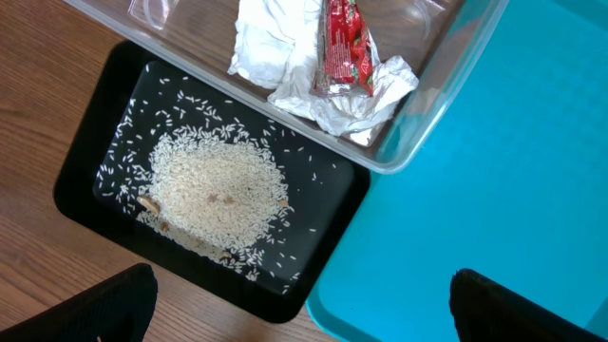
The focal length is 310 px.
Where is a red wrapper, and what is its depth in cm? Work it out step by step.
Pixel: (343, 77)
Opposite edges: (317, 47), (370, 47)
Span in pixels = 370 − 317 = 53 px
Actual span ≈ 4.7 cm
Distance = focal length × actual span / span in pixels = 310 × 4.7 / 53 = 27.5 cm
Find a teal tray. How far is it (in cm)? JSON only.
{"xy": [492, 207], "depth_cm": 31.9}
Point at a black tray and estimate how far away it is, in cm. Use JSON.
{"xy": [89, 208], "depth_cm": 32.8}
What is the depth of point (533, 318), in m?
0.064
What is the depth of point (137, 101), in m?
0.321
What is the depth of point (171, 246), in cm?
33.6
